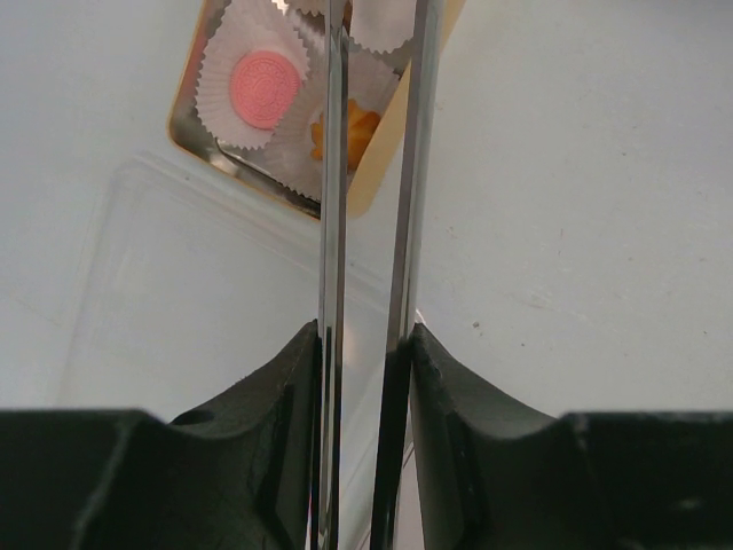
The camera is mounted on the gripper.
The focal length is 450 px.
How far ahead of the fingertips is the pink cookie, measured along the gripper's pointing direction? I need it in m.
=> The pink cookie: 0.178 metres.
Does the pink cookie sit on the left-hand side of the gripper in this picture?
=> Yes.
